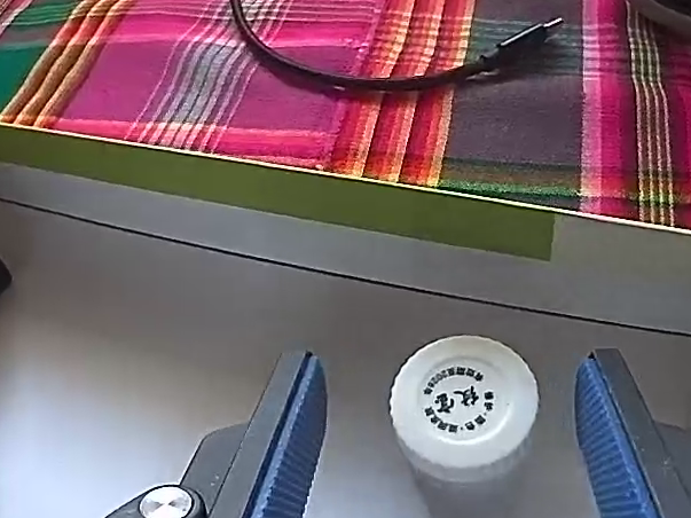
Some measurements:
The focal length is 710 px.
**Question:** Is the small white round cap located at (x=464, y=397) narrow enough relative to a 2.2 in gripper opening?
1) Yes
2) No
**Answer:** 1

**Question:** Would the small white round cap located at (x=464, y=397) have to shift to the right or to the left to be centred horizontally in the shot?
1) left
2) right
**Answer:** 1

